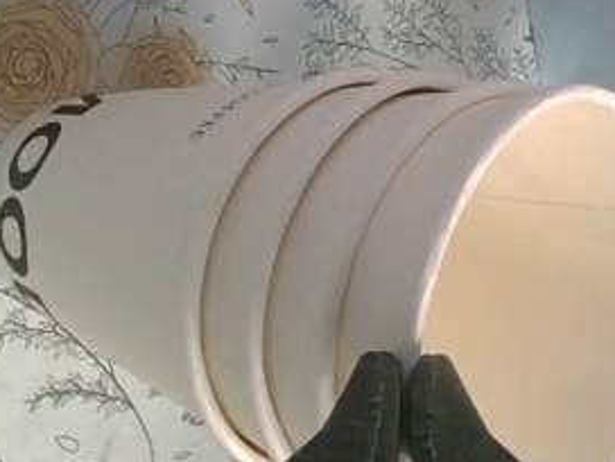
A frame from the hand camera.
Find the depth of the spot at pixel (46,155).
The camera is 9.5 inches from the spot at pixel (46,155).
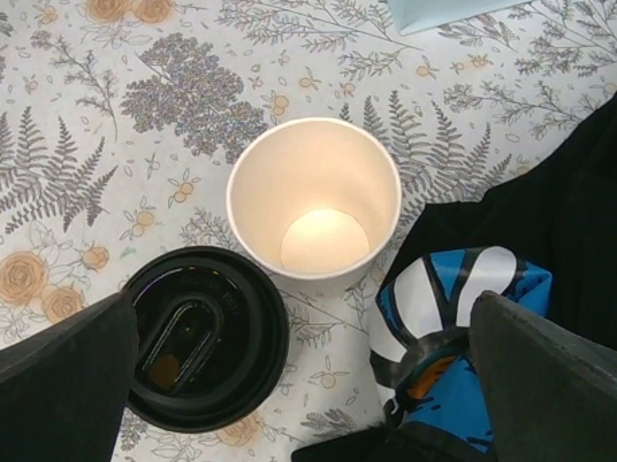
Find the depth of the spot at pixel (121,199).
The camera is 16.7 inches from the spot at pixel (121,199).
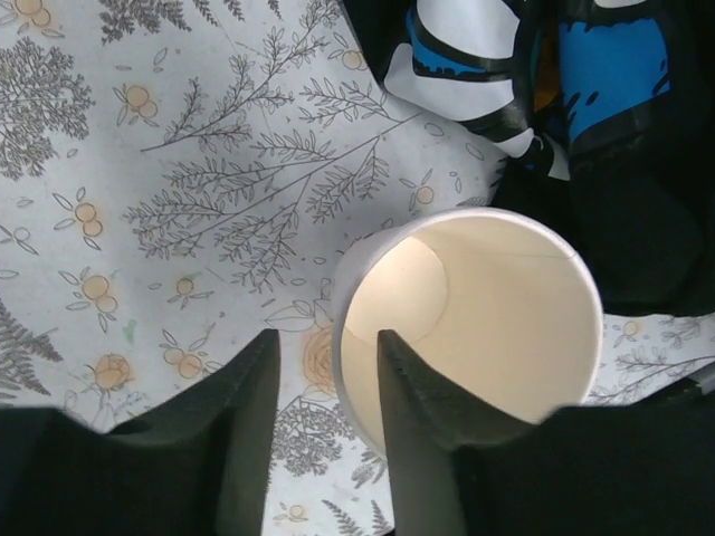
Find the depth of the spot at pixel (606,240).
The camera is 7.7 inches from the spot at pixel (606,240).
